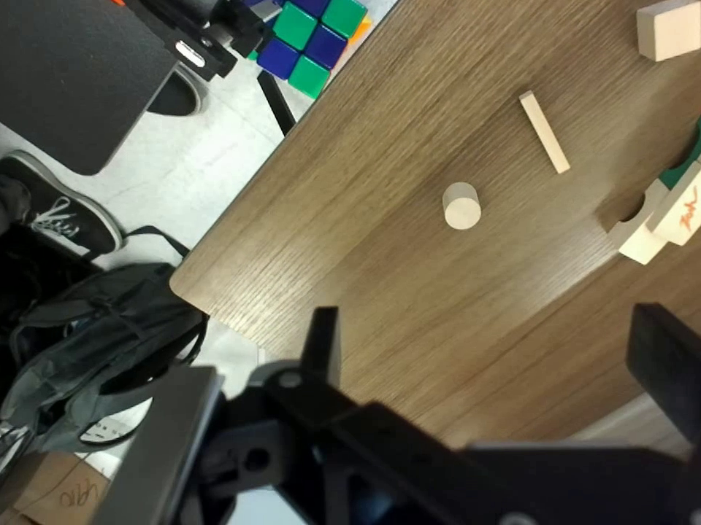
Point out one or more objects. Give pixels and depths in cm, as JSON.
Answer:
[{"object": "tan arch", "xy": [637, 230], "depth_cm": 41.3}, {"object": "green arch", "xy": [693, 149], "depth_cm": 38.8}]

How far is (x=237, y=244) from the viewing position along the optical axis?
0.496m

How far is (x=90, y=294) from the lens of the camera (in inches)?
49.40

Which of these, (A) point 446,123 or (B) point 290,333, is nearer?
(A) point 446,123

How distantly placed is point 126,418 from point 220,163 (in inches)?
24.19

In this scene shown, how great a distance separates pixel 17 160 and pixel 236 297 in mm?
997

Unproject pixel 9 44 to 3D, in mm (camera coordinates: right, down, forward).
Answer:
(-240, -155, 403)

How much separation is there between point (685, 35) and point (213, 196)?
3.629ft

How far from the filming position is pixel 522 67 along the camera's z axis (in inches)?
15.12

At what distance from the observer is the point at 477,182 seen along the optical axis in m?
0.437

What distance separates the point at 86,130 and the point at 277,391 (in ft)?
1.289

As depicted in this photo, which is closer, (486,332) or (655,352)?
(655,352)

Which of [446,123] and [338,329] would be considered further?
[446,123]

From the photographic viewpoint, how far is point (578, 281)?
0.480 m

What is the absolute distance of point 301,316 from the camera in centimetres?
53.6

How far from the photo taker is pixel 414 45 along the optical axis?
38.5 cm

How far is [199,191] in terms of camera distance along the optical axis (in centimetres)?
129.3

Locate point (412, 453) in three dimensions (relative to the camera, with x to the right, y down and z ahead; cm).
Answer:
(1.0, 3.1, 8.5)
